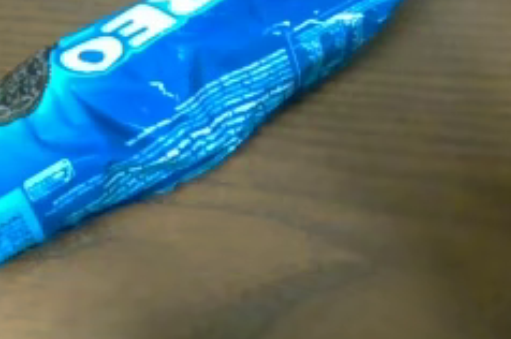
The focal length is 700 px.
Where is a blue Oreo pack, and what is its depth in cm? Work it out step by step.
Position in the image: (134, 104)
Opposite edges: (122, 9), (200, 172)
Apparent span = √((200 - 122)² + (172 - 9)²) = 181 px
Real span ≈ 5.2 cm
Depth = focal length × real span / apparent span = 700 × 5.2 / 181 = 20.1 cm
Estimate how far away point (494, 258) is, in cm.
20.7
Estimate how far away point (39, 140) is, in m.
0.187
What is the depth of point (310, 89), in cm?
23.3
